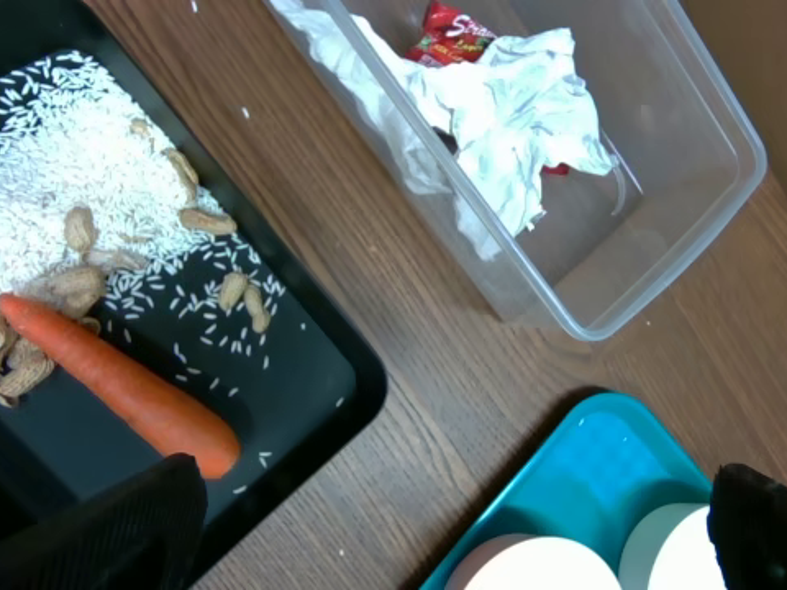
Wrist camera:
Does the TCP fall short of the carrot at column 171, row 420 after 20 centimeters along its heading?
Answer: no
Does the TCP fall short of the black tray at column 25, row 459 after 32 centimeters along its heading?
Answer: no
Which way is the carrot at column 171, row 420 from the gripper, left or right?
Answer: left
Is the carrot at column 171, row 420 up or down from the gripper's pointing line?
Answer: down
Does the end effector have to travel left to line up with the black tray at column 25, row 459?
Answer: yes
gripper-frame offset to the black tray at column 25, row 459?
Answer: left: 21.7 centimeters, down: 11.7 centimeters, forward: 12.9 centimeters
